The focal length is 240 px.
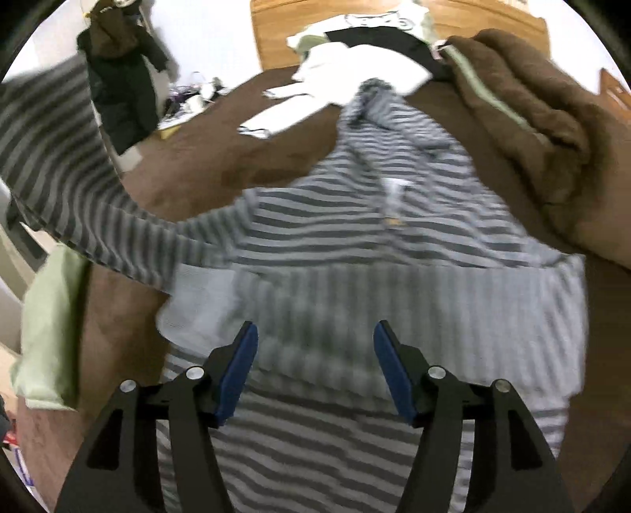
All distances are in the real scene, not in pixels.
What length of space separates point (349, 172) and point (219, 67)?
1.550 meters

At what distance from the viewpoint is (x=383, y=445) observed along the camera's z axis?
13.8cm

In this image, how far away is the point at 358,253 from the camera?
0.793 ft

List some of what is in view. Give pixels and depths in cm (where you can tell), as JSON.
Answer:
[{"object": "lifted sleeve", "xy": [67, 169]}, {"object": "brown bed", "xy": [245, 157], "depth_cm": 43.6}, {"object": "green folded cloth", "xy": [51, 316]}, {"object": "grey striped hoodie", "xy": [375, 220], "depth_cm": 26.4}]

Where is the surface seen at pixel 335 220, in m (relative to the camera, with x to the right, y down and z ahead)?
(0.024, -0.046, 0.277)

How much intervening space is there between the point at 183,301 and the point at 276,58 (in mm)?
1283

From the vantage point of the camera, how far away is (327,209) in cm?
29.0

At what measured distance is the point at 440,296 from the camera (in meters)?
0.198

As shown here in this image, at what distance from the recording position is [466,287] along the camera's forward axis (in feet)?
0.631

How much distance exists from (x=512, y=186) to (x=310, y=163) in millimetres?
343

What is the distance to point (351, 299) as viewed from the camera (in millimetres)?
215

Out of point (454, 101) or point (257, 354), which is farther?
point (454, 101)

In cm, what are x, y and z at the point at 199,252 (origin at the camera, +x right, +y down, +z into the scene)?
(-13.8, -0.9, 26.7)

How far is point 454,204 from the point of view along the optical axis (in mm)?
245

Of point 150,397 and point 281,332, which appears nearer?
point 150,397

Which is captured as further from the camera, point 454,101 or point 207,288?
point 454,101

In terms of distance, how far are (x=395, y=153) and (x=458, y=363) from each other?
31.0cm

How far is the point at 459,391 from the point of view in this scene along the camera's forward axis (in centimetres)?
6.1
